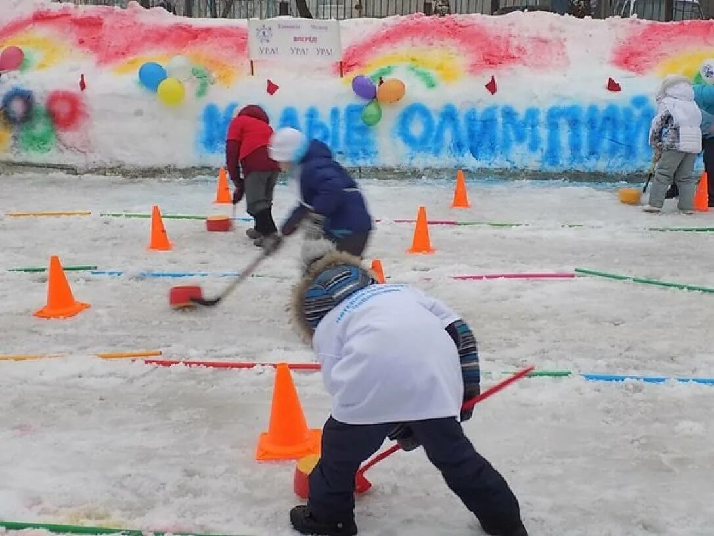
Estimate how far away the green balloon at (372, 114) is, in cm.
1089.1
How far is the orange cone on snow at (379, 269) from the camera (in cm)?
590.2
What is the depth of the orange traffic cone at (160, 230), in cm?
716.0
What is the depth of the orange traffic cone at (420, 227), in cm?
694.9
